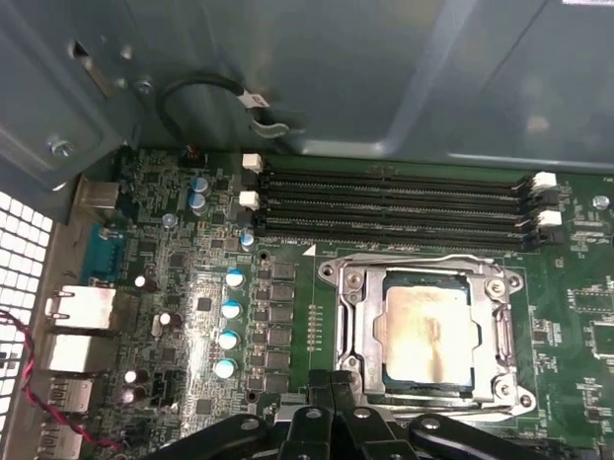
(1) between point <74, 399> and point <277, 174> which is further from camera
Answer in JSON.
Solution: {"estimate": "point <277, 174>"}
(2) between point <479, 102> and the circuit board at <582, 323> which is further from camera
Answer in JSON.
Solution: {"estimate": "circuit board at <582, 323>"}
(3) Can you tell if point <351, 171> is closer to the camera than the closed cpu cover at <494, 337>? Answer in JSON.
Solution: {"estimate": false}
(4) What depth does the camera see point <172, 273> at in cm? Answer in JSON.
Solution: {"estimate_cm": 19.2}
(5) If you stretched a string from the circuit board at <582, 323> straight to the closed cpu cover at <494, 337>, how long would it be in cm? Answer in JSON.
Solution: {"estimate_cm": 5.0}
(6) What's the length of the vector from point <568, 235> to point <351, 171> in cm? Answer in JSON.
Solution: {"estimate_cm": 11.8}
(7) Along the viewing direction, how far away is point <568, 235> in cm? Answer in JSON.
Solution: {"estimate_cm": 20.5}
